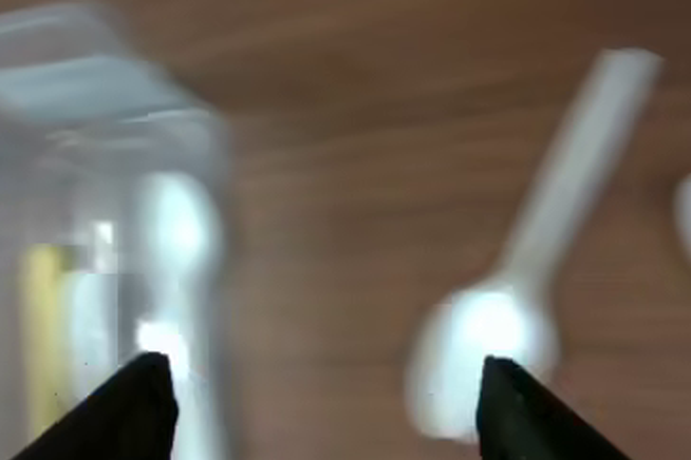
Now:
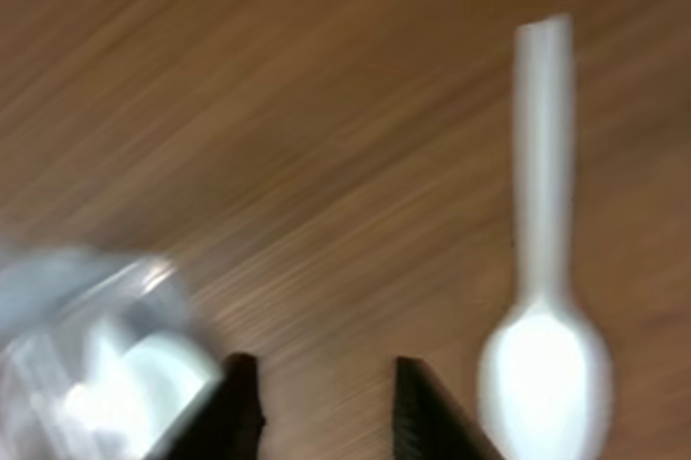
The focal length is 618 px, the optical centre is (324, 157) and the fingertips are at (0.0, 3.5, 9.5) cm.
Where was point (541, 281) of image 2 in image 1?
[523, 267]
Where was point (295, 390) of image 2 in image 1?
[270, 272]
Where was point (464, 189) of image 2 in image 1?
[490, 164]
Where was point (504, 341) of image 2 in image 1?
[466, 301]
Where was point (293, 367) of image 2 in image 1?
[277, 253]
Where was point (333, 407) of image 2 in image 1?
[297, 296]
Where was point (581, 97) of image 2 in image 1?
[639, 130]
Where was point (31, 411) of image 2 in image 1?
[60, 194]
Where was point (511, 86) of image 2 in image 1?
[574, 96]
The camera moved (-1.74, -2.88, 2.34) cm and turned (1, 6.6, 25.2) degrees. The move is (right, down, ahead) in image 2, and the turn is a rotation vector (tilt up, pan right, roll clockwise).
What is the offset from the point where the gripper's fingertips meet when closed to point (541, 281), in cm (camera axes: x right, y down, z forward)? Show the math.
Match in image 1: (523, 267)
Lens distortion: small
Corrected for the turn = (523, 267) rotated by (-1, -6.6, -25.2) degrees = (478, 197)
Disparity in y = 197 − 281 = -84 px
Pixels from centre = 197 − 157 = 40 px
Depth = (focal length × move down − pixels from centre × move ahead) / disparity = (618 × (-2.88) − 40 × 2.34) / (-84) = (-1779.84 − 93.6) / (-84) = -1873.44 / (-84) = 22.3 cm
Right of the camera = (x − centre x) × depth / focal length = (541 − 324) × 22.3 / 618 = 7.8 cm
Down from the camera = (y − centre y) × depth / focal length = (281 − 157) × 22.3 / 618 = 4.5 cm
From the fingertips = (right, down, depth) − fingertips = (7.8, 4.5, 22.3) − (0.0, 3.5, 9.5) = (7.8, 1.0, 12.8) cm
Between the fingers? no
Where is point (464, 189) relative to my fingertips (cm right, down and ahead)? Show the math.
Match in image 1: (490, 164)
Lens distortion: small
Corrected for the turn = (490, 164) rotated by (-1, -6.6, -25.2) degrees = (408, 120)
Disparity in y = 120 − 189 = -69 px
Pixels from centre = 120 − 157 = -37 px
Depth = (focal length × move down − pixels from centre × move ahead) / disparity = (618 × (-2.88) − (-37) × 2.34) / (-69) = (-1779.84 − (-86.58)) / (-69) = -1693.26 / (-69) = 24.5 cm
Right of the camera = (x − centre x) × depth / focal length = (464 − 324) × 24.5 / 618 = 5.6 cm
Down from the camera = (y − centre y) × depth / focal length = (189 − 157) × 24.5 / 618 = 1.3 cm
From the fingertips = (right, down, depth) − fingertips = (5.6, 1.3, 24.5) − (0.0, 3.5, 9.5) = (5.6, -2.2, 15.0) cm
Between the fingers? no
